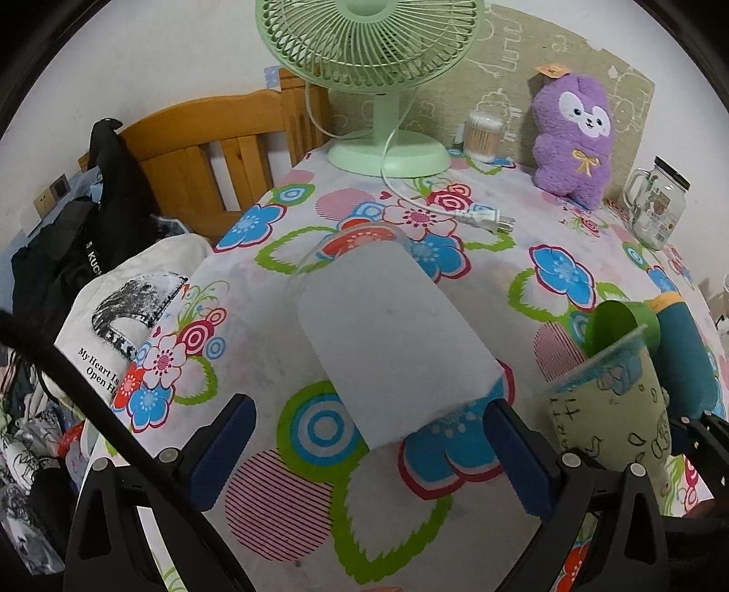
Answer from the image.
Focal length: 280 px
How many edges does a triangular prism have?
A triangular prism has nine edges.
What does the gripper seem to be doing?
It seems to be reaching toward the pale white object in the middle of the table, perhaps to pick it up.
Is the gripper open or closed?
The gripper is open, with its two fingers spread apart.
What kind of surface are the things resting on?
They are resting on a table covered with a white cloth that has a colourful flower pattern.
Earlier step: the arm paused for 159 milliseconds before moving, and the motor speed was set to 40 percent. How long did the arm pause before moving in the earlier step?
The arm paused for 159 milliseconds.
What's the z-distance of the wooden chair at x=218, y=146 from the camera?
17.9 inches.
